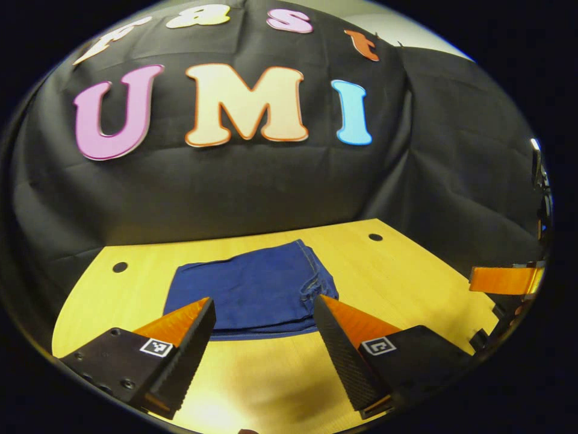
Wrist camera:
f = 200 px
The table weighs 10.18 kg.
<question>How much depth separates the yellow wooden table @ (410,283) from pixel (378,193) (centimeters)? A rough figure will do.</question>
<answer>about 35 cm</answer>
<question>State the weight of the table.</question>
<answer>10.18 kg</answer>
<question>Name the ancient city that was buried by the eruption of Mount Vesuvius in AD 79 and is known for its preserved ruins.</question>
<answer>The city was Pompeii.</answer>
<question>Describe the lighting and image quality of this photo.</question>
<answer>The scene is well lit and fairly clear, with strong fisheye distortion and dark corners.</answer>
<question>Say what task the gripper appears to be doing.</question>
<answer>It appears to be folding or handling a garment that lies on the table.</answer>
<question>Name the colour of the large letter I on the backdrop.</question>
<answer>The large letter I is light blue.</answer>
